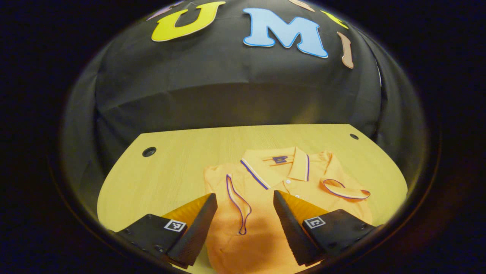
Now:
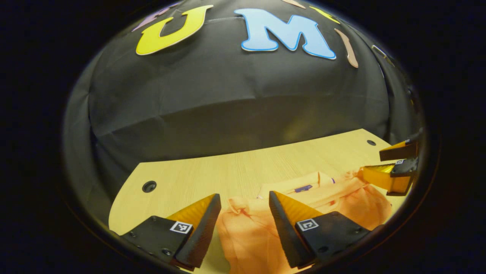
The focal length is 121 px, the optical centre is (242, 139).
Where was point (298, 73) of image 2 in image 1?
[289, 66]
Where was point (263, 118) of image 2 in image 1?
[253, 100]
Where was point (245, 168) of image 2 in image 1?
[234, 138]
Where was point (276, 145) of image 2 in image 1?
[263, 125]
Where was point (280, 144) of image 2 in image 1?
[266, 124]
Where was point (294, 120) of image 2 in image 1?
[280, 105]
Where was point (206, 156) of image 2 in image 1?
[202, 129]
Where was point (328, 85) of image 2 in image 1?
[317, 79]
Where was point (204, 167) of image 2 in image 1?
[200, 136]
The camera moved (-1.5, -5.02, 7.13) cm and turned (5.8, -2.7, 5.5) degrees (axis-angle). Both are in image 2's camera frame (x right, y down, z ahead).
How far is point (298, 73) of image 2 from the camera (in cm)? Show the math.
In image 1: (289, 66)
Lens distortion: too large to triangulate
Estimated depth ≈ 29.6 cm
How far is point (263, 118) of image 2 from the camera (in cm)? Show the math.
In image 1: (253, 100)
Lens distortion: too large to triangulate
Estimated depth ≈ 35.4 cm
